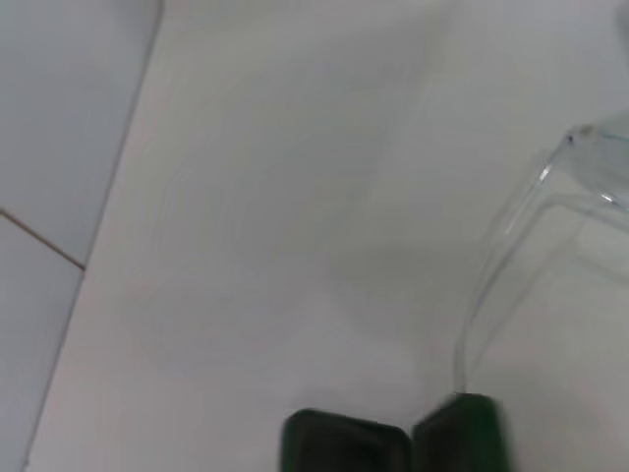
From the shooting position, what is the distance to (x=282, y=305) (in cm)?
36.9

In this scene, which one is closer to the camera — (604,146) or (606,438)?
(606,438)

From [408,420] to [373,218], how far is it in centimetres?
12.7

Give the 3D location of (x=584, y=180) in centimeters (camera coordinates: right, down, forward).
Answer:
(15.3, -3.2, 33.6)

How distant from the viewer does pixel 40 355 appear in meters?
0.405

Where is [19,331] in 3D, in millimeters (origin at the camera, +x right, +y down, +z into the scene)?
(-185, 60, 388)

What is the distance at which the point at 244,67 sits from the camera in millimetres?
503

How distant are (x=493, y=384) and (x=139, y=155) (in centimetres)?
33.8

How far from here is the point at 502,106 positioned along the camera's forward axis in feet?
1.255

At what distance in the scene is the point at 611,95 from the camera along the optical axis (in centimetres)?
35.7

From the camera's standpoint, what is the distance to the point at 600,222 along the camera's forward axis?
0.320 m

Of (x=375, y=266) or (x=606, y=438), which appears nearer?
(x=606, y=438)

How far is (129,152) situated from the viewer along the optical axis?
506 mm

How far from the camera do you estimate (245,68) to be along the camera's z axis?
503 millimetres

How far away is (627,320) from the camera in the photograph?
289 millimetres

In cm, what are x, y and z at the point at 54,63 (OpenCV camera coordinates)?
(-18.1, -12.6, 43.3)

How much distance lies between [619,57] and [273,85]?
0.244m

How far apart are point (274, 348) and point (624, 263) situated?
0.194 m

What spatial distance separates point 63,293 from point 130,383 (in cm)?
9.2

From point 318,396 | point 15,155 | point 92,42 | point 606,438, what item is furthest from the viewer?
point 92,42

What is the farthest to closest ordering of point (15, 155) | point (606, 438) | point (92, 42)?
point (92, 42) > point (15, 155) > point (606, 438)

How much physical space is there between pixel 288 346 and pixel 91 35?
30.0 centimetres

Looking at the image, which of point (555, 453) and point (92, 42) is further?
point (92, 42)
